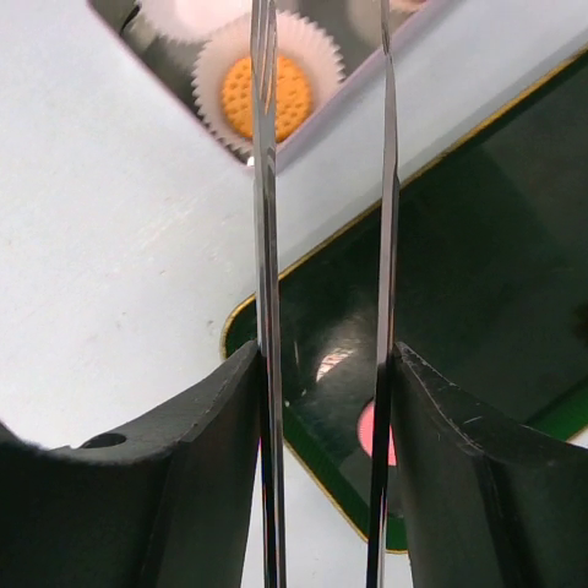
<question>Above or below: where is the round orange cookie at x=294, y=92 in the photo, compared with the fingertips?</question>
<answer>above</answer>
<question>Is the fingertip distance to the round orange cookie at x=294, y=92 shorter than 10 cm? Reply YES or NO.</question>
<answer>NO</answer>
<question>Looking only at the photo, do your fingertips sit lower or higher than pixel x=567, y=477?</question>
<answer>higher</answer>
